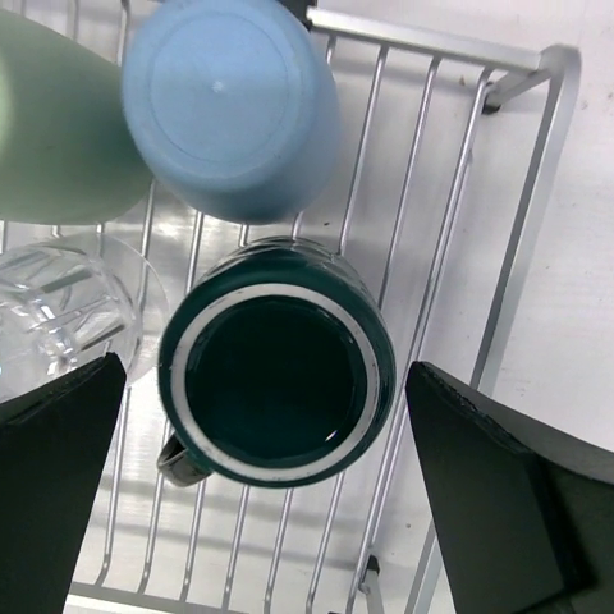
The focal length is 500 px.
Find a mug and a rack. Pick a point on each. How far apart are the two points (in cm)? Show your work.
Mug: pixel (278, 365), depth ≈ 16.6 cm
Rack: pixel (122, 563), depth ≈ 33.4 cm
Gap in the image plane ≈ 18.6 cm
Depth gap = 33.4 − 16.6 = 16.8 cm
Total distance = √(gap in the image plane² + depth gap²) = √(18.6² + 16.8²) = 25.1 cm
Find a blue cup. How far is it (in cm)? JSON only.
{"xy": [232, 102], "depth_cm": 12.8}
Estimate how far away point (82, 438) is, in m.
0.121
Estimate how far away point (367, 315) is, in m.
0.161
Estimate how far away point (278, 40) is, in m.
0.125
